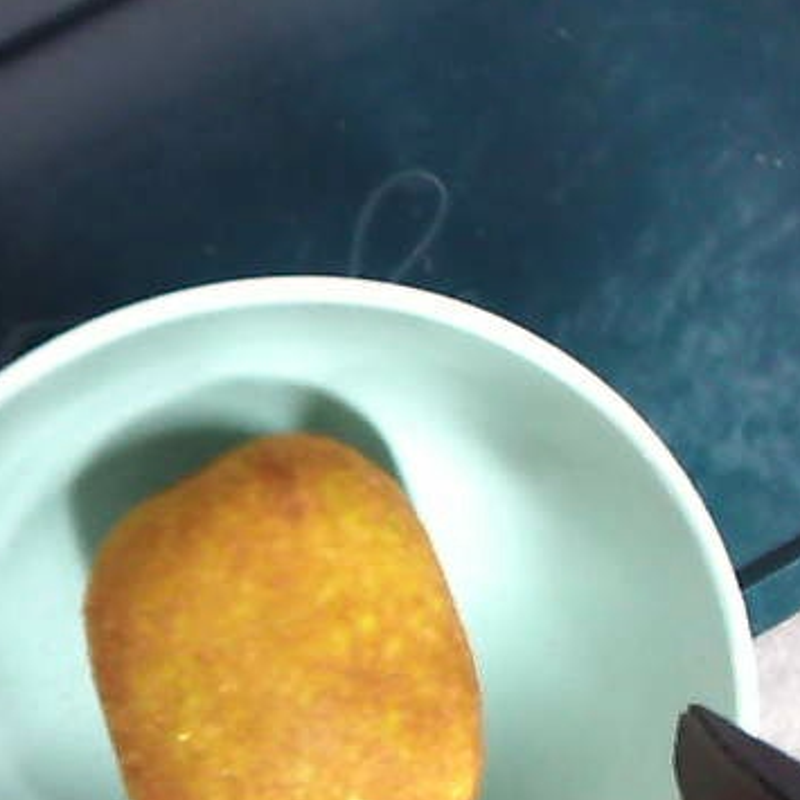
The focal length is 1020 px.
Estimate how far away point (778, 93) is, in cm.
18.9
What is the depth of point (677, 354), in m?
0.192
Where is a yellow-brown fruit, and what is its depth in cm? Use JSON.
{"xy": [280, 674], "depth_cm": 14.1}
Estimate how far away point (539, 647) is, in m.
0.175
